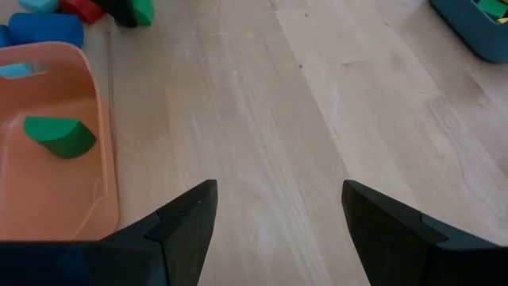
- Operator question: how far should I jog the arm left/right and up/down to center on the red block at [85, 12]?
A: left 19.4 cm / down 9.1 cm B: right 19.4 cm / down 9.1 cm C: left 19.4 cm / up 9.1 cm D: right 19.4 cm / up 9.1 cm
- C: left 19.4 cm / up 9.1 cm
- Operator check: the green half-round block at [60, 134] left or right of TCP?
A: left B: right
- A: left
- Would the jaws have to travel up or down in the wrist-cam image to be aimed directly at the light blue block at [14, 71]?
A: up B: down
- A: up
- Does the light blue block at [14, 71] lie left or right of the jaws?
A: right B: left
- B: left
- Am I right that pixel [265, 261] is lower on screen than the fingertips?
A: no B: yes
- B: yes
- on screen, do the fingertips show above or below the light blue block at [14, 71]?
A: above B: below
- B: below
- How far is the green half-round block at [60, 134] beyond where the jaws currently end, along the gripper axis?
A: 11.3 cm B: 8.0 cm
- B: 8.0 cm
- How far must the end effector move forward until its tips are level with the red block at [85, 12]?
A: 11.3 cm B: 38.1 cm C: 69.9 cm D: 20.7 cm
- D: 20.7 cm
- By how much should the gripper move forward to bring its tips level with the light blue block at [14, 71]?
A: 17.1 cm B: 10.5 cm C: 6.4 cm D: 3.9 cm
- B: 10.5 cm
